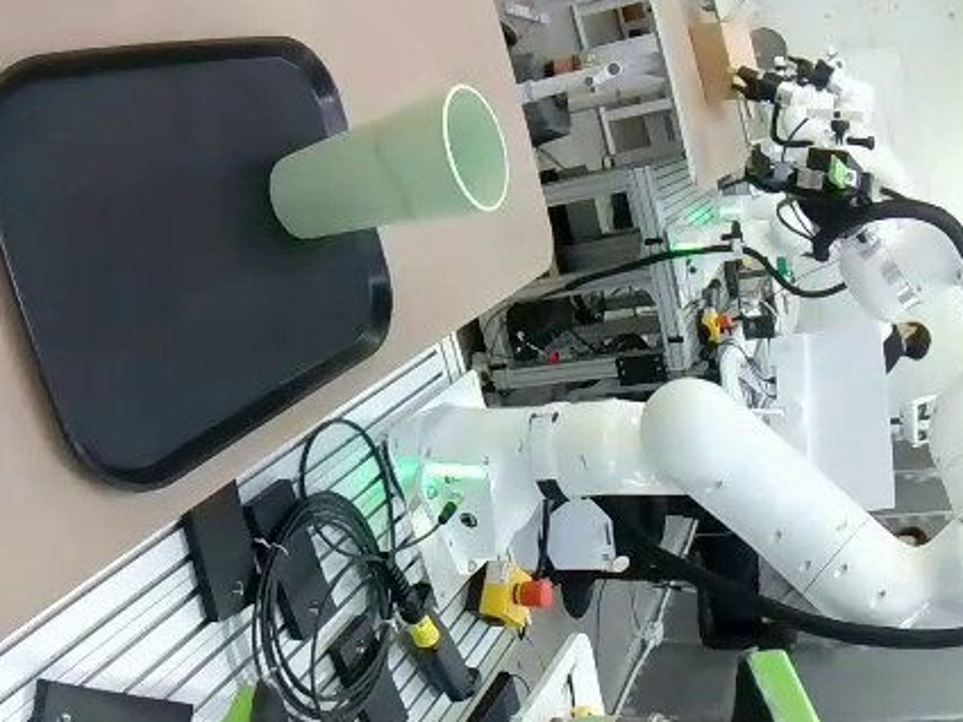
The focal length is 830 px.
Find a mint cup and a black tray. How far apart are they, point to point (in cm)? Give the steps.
Mint cup: pixel (428, 160), depth: about 50.4 cm
Black tray: pixel (180, 318), depth: about 50.4 cm
Difference in the image plane: about 18.8 cm
Depth difference = 50.4 - 50.4 = 0.0 cm
Straight-line distance = sqrt(difference in the image plane^2 + depth difference^2) = sqrt(18.8^2 + 0.0^2) = 18.8 cm
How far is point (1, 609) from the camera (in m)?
0.380
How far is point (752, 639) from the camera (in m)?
3.023
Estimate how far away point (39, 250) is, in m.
0.411
